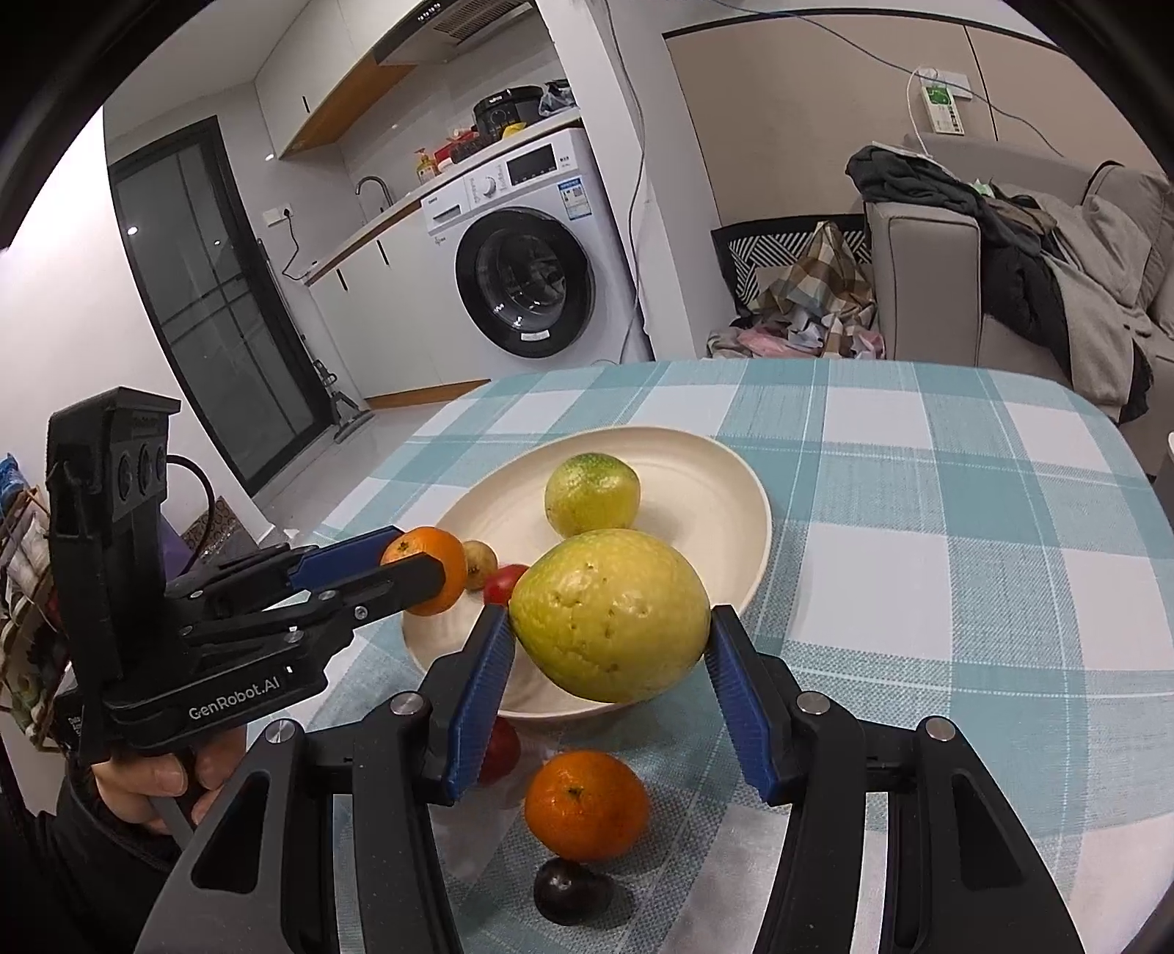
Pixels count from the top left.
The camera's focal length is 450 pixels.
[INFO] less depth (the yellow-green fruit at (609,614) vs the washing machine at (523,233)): The yellow-green fruit.
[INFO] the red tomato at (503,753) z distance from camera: 0.151 m.
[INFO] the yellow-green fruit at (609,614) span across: 0.045 m.
